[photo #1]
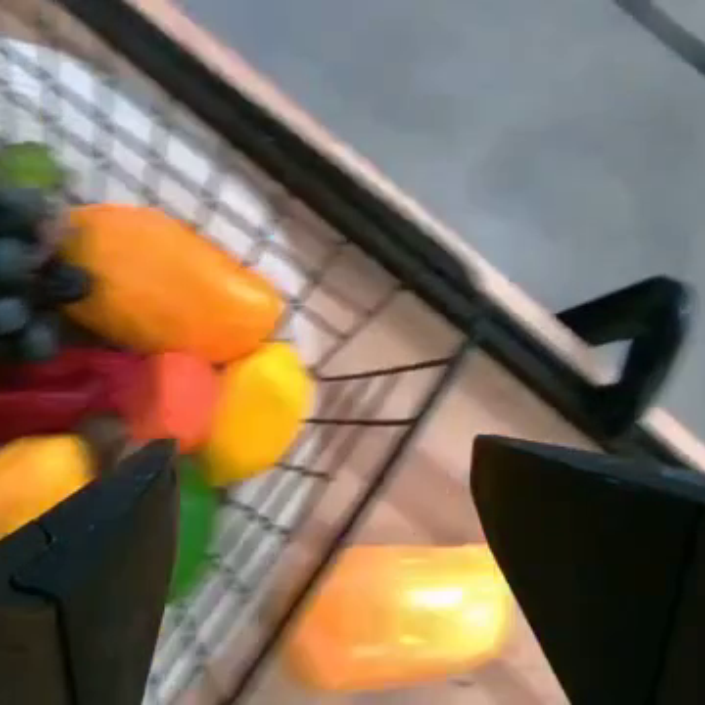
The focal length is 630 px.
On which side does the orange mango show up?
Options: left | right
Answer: left
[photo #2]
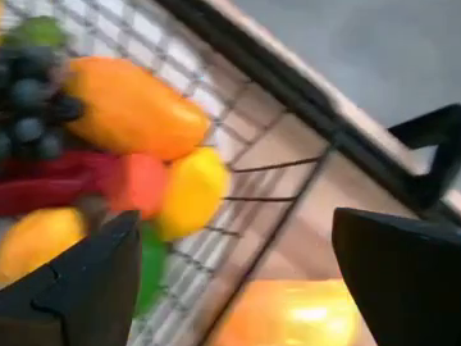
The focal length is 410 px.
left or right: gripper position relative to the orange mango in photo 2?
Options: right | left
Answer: right
